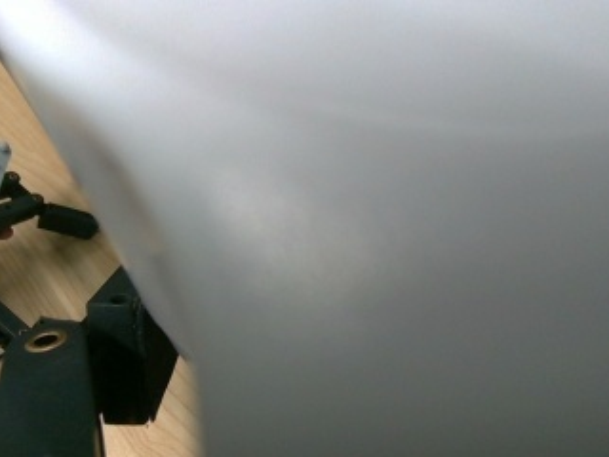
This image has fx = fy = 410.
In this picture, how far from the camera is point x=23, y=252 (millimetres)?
280 millimetres.

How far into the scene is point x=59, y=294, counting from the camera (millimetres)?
262 millimetres.

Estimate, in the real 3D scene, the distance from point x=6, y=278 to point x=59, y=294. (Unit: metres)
0.043 metres.

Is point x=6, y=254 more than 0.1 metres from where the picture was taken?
Yep.

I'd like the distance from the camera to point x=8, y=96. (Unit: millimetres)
409 millimetres.

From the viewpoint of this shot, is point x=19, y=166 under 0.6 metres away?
Yep.

